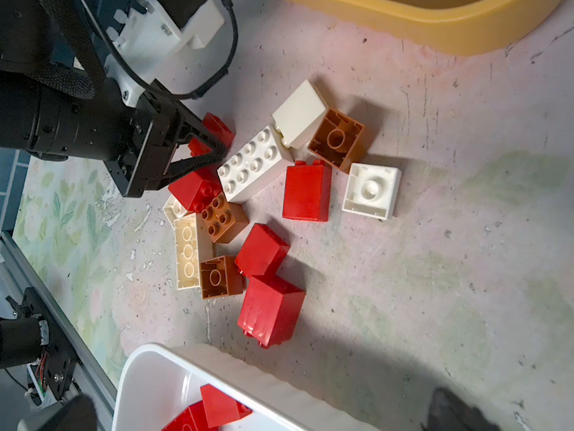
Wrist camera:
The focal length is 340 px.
Q1. Give me the width of the brown lego near column 336, row 143, please. Answer in centimetres.
A1. 3.7

